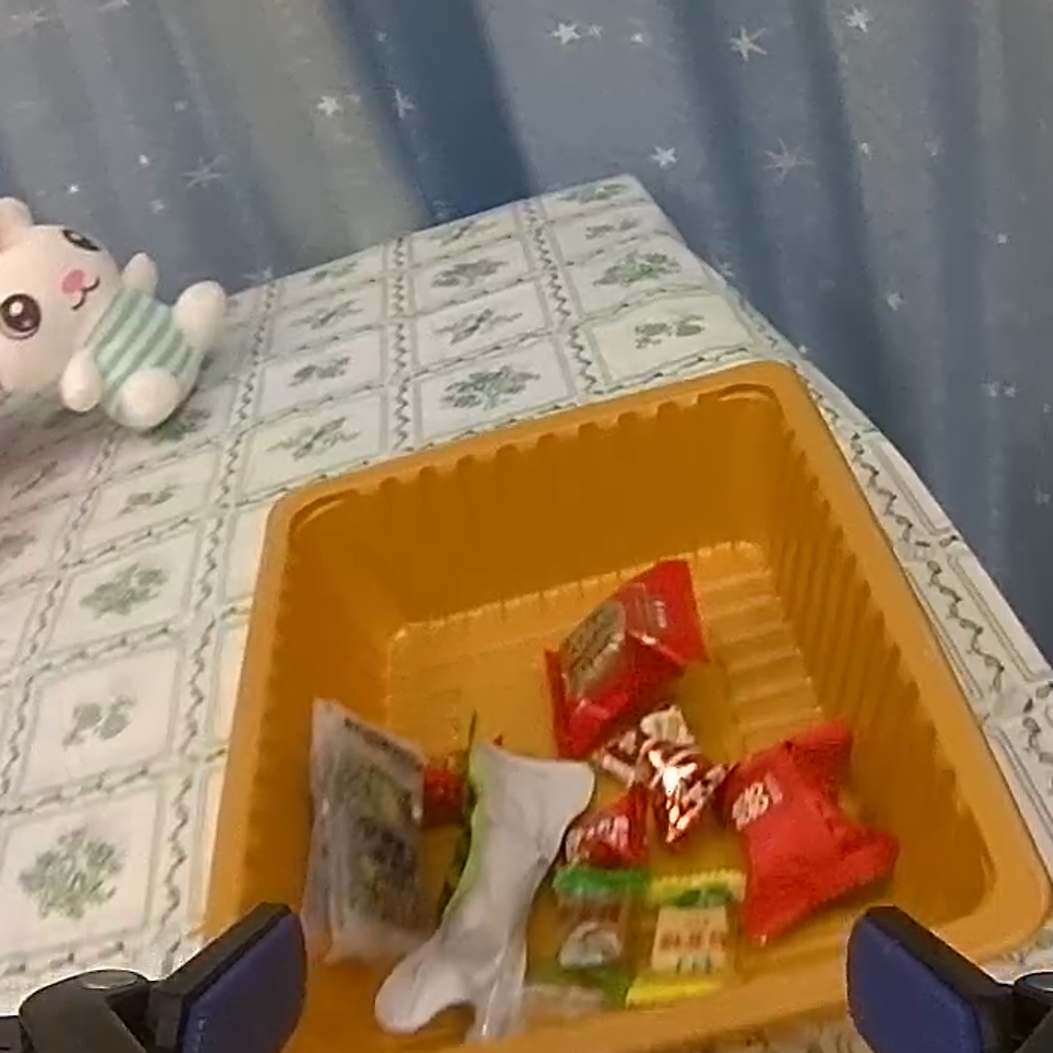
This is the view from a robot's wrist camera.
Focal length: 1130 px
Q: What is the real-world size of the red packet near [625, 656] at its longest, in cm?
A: It measures roughly 6.5 cm.
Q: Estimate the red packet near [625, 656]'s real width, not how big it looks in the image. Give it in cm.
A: Something like 3.8 cm.
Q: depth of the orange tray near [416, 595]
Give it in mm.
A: That's 461 mm.
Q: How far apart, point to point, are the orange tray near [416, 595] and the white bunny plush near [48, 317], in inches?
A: They're about 13.5 in apart.
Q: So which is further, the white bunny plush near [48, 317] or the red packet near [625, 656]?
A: That's the white bunny plush.
